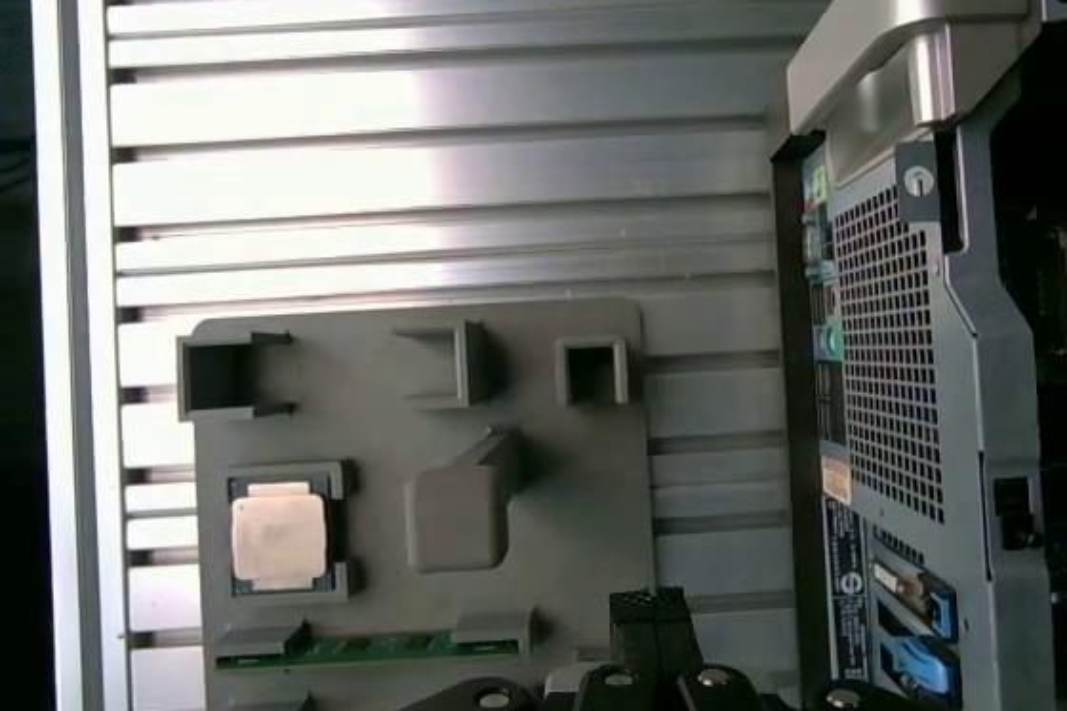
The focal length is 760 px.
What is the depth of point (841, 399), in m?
0.323
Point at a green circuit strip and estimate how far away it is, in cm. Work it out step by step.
Pixel: (395, 647)
Opposite edges: (221, 658), (516, 640)
Apparent span = sqrt((516 - 221)**2 + (658 - 640)**2) = 296 px
Physical span ~ 13.3 cm
Depth = focal length * physical span / apparent span = 760 * 13.3 / 296 = 34.1 cm
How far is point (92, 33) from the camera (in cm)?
37.5
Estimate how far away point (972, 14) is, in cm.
20.9
